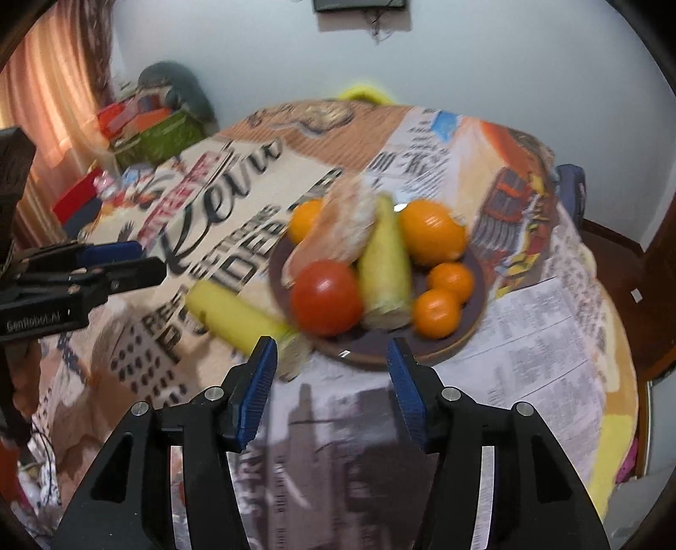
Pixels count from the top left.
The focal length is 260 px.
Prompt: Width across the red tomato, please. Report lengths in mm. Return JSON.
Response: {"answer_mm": 44}

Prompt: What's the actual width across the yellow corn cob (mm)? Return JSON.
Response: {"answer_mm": 40}

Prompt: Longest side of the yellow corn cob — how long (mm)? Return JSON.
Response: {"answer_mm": 97}

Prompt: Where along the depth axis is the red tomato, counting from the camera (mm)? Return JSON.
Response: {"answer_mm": 153}

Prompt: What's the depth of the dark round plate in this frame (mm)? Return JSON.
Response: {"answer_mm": 166}

